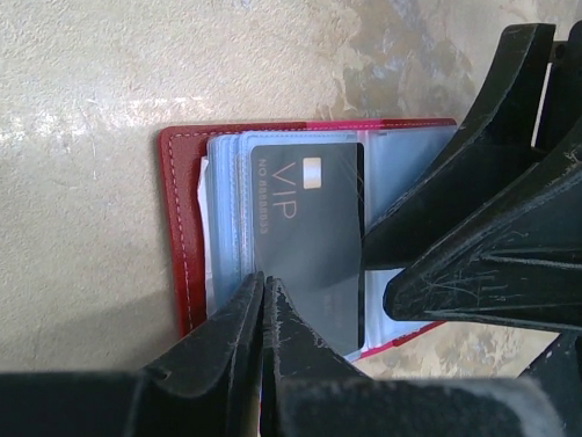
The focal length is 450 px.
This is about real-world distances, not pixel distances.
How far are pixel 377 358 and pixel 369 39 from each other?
0.475 ft

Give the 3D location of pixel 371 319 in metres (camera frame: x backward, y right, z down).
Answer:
(-0.193, 0.034, 0.043)

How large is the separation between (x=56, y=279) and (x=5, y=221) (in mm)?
20

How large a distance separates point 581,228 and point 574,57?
68mm

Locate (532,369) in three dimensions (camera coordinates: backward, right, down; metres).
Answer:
(-0.314, 0.168, 0.105)

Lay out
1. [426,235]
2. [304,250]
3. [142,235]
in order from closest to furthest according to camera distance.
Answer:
[142,235]
[304,250]
[426,235]

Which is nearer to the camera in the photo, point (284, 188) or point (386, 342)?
point (284, 188)

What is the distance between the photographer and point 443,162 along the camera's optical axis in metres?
0.183

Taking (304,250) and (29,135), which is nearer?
(29,135)

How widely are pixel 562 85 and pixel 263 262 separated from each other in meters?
0.136

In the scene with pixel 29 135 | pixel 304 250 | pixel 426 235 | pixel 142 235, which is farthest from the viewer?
pixel 426 235

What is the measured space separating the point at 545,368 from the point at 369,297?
0.216 m

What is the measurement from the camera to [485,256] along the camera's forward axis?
15.0 cm

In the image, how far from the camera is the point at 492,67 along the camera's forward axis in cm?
18.9

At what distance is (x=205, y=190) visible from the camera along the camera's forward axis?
0.473ft

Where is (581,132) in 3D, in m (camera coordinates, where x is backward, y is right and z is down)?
(-0.140, 0.091, -0.027)

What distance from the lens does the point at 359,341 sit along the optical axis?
190 mm

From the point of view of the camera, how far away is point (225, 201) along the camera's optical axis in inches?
5.67

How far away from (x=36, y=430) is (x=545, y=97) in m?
0.206

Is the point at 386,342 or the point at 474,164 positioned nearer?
the point at 474,164

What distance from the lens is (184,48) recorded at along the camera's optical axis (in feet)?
0.473

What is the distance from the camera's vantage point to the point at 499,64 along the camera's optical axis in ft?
0.611

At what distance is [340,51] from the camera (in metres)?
0.186
